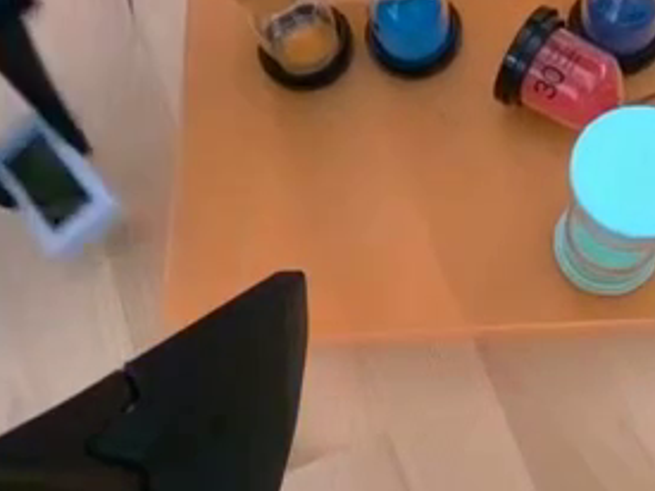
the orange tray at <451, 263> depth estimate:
33.7 centimeters.
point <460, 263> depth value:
33.6 centimeters.
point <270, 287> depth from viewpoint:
10.1 centimeters.
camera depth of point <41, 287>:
37.8 centimeters.
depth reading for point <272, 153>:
36.8 centimeters.
